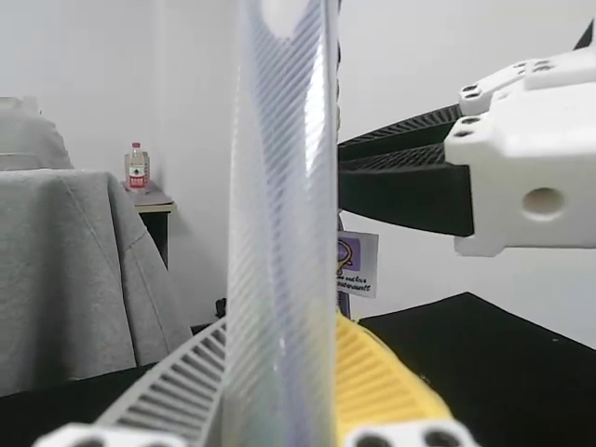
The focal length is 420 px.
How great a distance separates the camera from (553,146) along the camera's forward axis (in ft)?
0.38

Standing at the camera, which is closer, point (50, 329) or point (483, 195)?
point (483, 195)

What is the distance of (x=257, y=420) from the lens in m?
0.12

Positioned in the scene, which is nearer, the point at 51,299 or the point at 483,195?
the point at 483,195

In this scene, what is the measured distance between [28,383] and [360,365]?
1.823 ft

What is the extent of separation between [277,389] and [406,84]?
1.01m

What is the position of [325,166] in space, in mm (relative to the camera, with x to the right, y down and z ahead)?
(11, -16, 125)

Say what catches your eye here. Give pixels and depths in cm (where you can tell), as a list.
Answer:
- small bottle (137, 169)
- pouch (279, 186): 12.5 cm

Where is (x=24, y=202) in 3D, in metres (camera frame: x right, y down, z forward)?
(-0.326, -0.021, 0.526)

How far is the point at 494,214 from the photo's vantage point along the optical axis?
133 millimetres

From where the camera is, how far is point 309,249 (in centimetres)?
12.2

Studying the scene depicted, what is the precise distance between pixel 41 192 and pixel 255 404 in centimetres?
52.7

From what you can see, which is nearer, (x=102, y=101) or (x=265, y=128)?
(x=265, y=128)

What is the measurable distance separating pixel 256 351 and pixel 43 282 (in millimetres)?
512

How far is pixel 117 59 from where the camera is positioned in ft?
6.29

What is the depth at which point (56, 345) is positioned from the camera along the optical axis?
55.7 centimetres

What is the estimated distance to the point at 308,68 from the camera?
12.8 centimetres

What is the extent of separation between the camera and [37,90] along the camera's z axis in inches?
74.73
